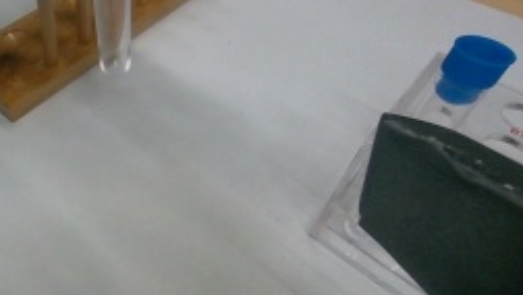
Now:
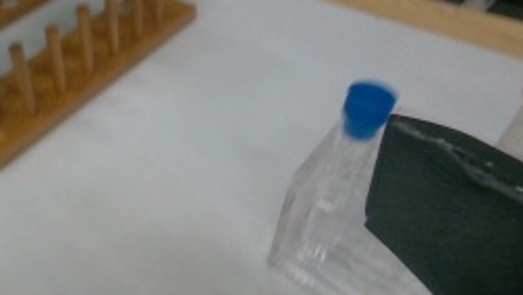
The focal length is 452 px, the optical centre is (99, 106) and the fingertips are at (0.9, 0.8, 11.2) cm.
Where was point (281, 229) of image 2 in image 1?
[330, 199]
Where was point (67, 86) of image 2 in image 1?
[92, 35]
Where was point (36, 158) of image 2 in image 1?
[55, 111]
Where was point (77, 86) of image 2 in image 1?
[102, 35]
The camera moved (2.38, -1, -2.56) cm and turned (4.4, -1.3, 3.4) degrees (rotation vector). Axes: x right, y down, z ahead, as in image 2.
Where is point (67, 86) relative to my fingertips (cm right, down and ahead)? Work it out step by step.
Match in image 1: (92, 35)
Lens distortion: small
Corrected for the turn = (92, 35) rotated by (-4.4, 1.3, -3.4) degrees = (99, 70)
Parallax in x = 99 - 67 = 32 px
Pixels from centre = 99 - 99 = 0 px
Depth = (focal length · move right - pixels from centre · move ahead) / parallax = (452 · 2.38 - 0 · (-2.56)) / 32 = (1075.76 - 0) / 32 = 1075.76 / 32 = 33.6 cm
Right of the camera = (x - centre x) · depth / focal length = (67 - 99) · 33.6 / 452 = -2.4 cm
Down from the camera = (y - centre y) · depth / focal length = (86 - 106) · 33.6 / 452 = -1.5 cm
Offset = (right, down, depth) - fingertips = (-2.4, -1.5, 33.6) - (0.9, 0.8, 11.2) = (-3.3, -2.3, 22.4) cm
Between the fingers? no
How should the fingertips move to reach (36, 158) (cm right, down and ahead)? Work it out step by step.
Match in image 1: (55, 111)
Lens distortion: small
Corrected for the turn = (55, 111) rotated by (-4.4, 1.3, -3.4) degrees = (67, 148)
Parallax in x = 67 - 36 = 31 px
Pixels from centre = 67 - 99 = -32 px
Depth = (focal length · move right - pixels from centre · move ahead) / parallax = (452 · 2.38 - (-32) · (-2.56)) / 31 = (1075.76 - 81.92) / 31 = 993.84 / 31 = 32.1 cm
Right of the camera = (x - centre x) · depth / focal length = (36 - 99) · 32.1 / 452 = -4.5 cm
Down from the camera = (y - centre y) · depth / focal length = (158 - 106) · 32.1 / 452 = 3.7 cm
Offset = (right, down, depth) - fingertips = (-4.5, 3.7, 32.1) - (0.9, 0.8, 11.2) = (-5.4, 2.9, 20.9) cm
Between the fingers? no
